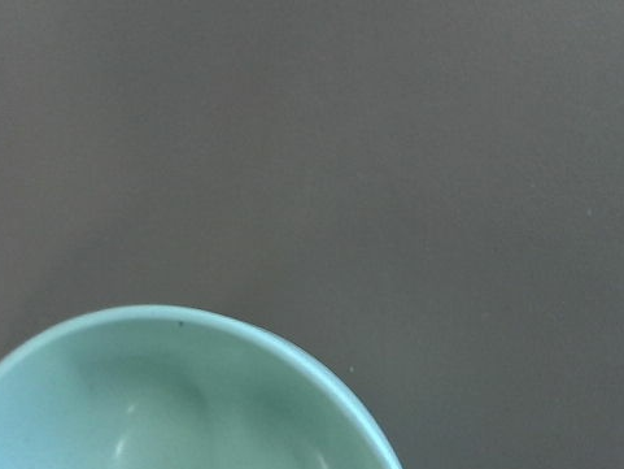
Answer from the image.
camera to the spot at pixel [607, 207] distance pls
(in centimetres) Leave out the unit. 18.5
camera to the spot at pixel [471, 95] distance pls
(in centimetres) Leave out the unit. 19.6
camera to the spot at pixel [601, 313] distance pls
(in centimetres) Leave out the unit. 18.4
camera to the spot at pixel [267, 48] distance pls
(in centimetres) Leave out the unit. 21.4
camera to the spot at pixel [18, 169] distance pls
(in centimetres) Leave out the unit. 23.6
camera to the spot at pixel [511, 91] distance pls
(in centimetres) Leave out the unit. 19.3
